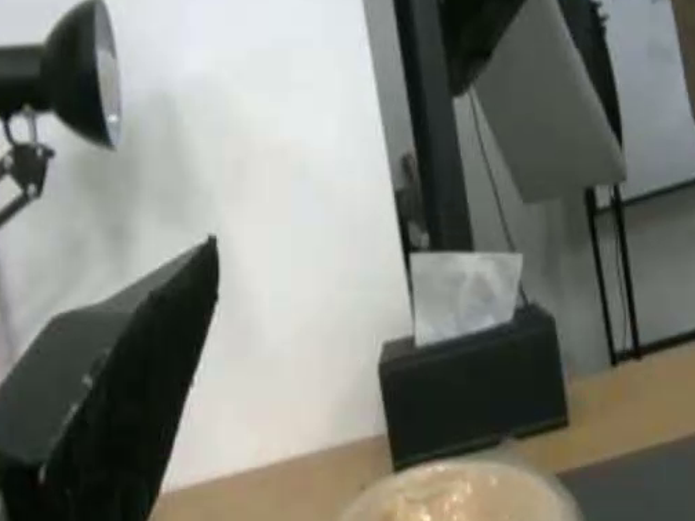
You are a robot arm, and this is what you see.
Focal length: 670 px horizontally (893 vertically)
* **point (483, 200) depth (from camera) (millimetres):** 3167
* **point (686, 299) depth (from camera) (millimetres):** 2875
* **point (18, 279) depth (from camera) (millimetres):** 940
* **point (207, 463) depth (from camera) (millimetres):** 919
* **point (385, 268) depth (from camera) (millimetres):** 887
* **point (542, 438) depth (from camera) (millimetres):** 696
